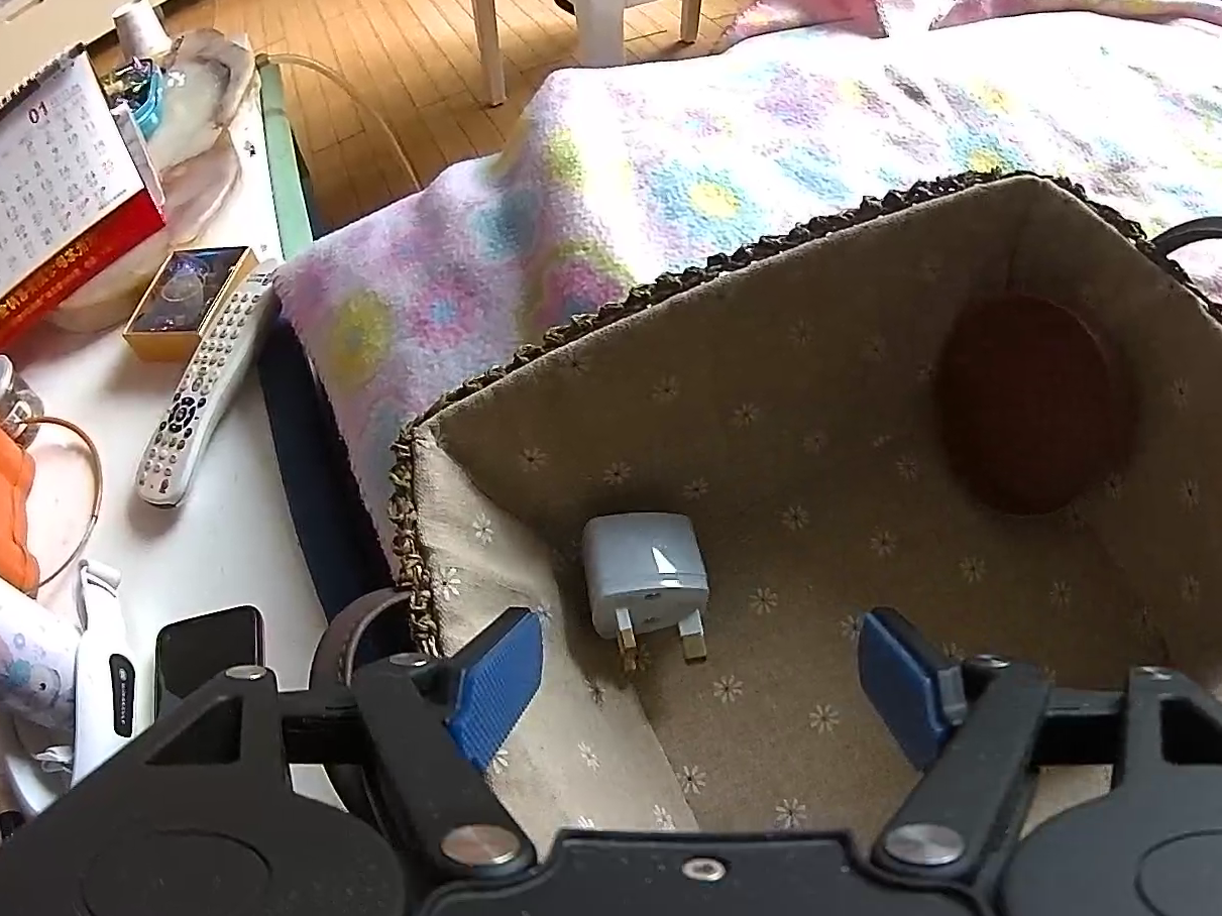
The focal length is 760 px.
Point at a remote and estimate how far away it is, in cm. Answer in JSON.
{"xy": [205, 384], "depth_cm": 39.2}
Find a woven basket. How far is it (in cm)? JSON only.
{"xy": [700, 395], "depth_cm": 23.2}
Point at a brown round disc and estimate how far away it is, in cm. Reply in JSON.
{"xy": [1031, 407], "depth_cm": 23.4}
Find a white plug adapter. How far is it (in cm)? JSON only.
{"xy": [643, 576], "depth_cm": 22.6}
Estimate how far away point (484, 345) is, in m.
0.330
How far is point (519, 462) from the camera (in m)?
0.217
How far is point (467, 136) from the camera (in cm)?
103.1
